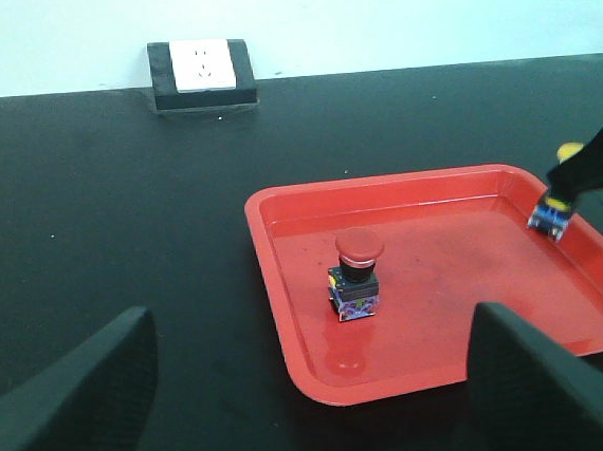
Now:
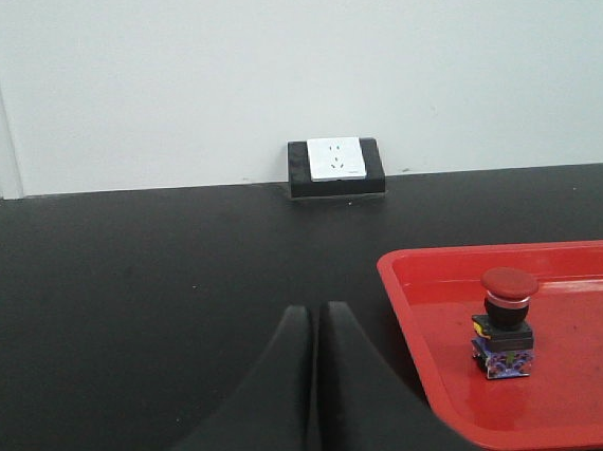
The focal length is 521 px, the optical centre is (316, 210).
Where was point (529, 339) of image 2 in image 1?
[375, 288]
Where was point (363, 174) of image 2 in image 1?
[233, 84]
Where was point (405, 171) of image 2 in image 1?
[278, 74]
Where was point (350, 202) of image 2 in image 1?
[220, 116]
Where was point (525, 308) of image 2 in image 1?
[371, 266]
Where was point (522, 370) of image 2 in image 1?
[369, 310]
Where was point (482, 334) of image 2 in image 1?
[336, 287]
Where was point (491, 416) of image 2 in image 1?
[340, 359]
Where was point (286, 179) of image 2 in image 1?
[149, 84]
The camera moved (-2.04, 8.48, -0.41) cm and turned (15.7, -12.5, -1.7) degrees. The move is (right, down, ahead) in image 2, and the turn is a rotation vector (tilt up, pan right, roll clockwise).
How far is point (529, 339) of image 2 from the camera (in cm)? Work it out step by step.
Same point in image 1: (375, 288)
Lens distortion: small
With the camera's turn undone = (375, 288) rotated by (-15.7, 12.5, 1.7) degrees = (501, 458)
Shift in y = 458 − 339 = 119 px
Pixels from centre = 458 − 210 = 248 px
Depth = (focal length × move down − pixels from centre × move ahead) / shift = (521 × 8.48 − 248 × (-0.41)) / 119 = (4418.08 − (-101.68)) / 119 = 4519.76 / 119 = 38.0 cm
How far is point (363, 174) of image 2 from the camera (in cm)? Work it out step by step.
Same point in image 1: (233, 84)
Lens distortion: small
With the camera's turn undone = (233, 84) rotated by (-15.7, 12.5, 1.7) degrees = (350, 230)
Shift in y = 230 − 174 = 56 px
Pixels from centre = 230 − 210 = 20 px
Depth = (focal length × move down − pixels from centre × move ahead) / shift = (521 × 8.48 − 20 × (-0.41)) / 56 = (4418.08 − (-8.2)) / 56 = 4426.28 / 56 = 79.0 cm
